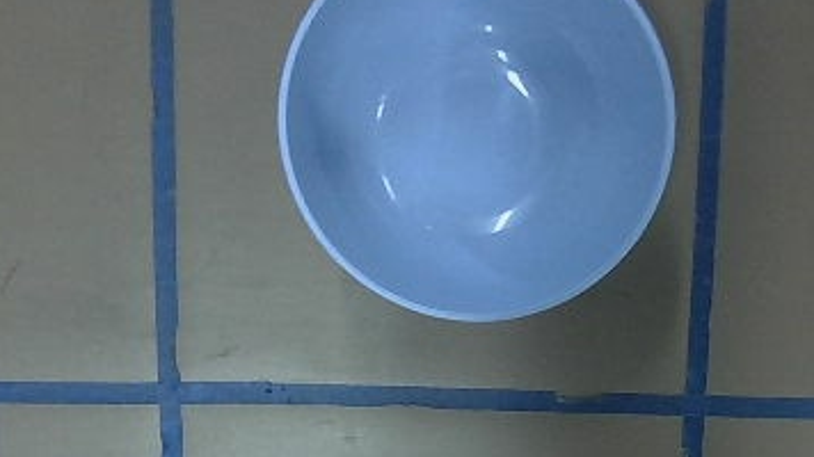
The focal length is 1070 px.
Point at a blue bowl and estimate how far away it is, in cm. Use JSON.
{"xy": [479, 99], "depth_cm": 46.0}
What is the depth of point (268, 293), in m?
0.484
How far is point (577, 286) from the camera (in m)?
0.417
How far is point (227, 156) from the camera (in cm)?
47.2
